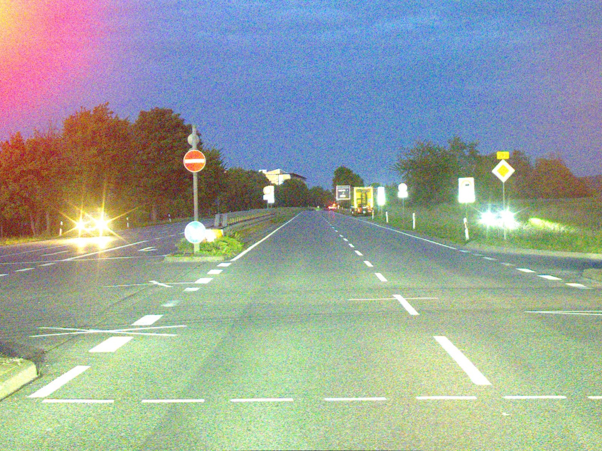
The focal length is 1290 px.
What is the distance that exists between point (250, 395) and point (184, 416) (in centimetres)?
116

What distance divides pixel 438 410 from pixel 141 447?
2.52 m

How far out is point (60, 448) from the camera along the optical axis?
26.8 ft

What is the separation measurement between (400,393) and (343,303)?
9.65m

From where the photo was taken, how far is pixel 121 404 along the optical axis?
9.85m

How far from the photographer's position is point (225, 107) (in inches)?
1384

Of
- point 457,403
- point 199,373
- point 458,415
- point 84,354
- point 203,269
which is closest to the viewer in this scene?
point 458,415

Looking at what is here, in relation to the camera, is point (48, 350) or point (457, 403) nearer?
point (457, 403)

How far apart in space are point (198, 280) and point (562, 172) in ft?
74.8

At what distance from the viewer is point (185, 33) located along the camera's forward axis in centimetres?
3471

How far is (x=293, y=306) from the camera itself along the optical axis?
63.2 feet

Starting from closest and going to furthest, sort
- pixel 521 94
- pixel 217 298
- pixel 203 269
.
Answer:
pixel 217 298 → pixel 203 269 → pixel 521 94

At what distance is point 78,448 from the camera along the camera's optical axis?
8.12 m

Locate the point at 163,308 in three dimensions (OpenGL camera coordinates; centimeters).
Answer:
(-202, -122, -1904)

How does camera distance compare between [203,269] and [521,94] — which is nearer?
[203,269]

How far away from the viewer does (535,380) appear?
11.1 metres

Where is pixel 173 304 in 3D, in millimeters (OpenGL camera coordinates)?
(-1956, -1209, -19849)

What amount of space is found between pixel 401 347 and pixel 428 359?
3.79 feet

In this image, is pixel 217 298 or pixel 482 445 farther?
pixel 217 298

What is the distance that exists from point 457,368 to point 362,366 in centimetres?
89

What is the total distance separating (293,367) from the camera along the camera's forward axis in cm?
1211

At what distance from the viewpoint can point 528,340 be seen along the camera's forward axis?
47.8 ft

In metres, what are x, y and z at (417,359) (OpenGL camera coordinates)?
(1.15, -1.31, -12.66)
